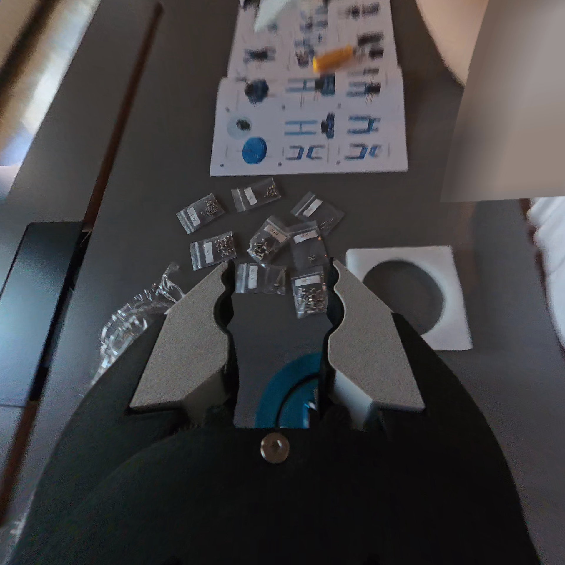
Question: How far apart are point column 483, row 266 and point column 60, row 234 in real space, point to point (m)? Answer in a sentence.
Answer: I get 0.579 meters.

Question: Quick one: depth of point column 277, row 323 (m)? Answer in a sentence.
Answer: It's roughly 0.284 meters from the lens.

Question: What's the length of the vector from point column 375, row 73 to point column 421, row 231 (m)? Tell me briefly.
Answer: About 0.276 meters apart.

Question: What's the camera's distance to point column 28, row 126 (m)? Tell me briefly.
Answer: Roughly 2.257 meters.

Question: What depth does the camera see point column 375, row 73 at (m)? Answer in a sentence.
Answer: Point column 375, row 73 sits about 0.372 meters away.

